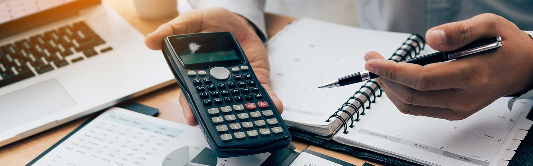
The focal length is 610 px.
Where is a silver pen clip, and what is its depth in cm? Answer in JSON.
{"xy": [476, 49], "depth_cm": 47.9}
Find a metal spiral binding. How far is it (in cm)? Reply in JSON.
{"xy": [402, 55], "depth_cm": 63.2}
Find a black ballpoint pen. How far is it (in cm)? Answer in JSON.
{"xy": [422, 60], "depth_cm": 49.7}
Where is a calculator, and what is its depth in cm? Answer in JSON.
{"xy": [225, 95], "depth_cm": 54.2}
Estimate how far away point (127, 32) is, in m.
0.735
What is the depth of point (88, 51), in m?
0.688
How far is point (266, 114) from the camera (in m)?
0.527
